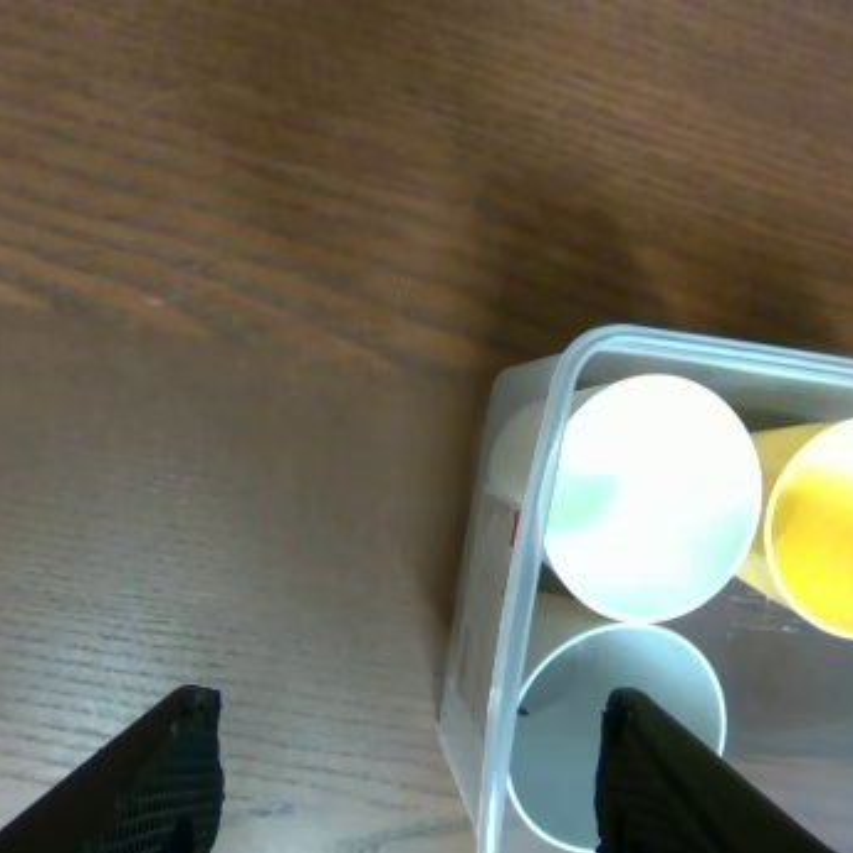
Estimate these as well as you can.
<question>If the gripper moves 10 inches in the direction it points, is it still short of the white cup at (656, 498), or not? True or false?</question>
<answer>False</answer>
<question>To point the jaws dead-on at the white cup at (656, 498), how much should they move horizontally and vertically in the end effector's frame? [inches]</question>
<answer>3.3 inches to the right; 2.3 inches down</answer>
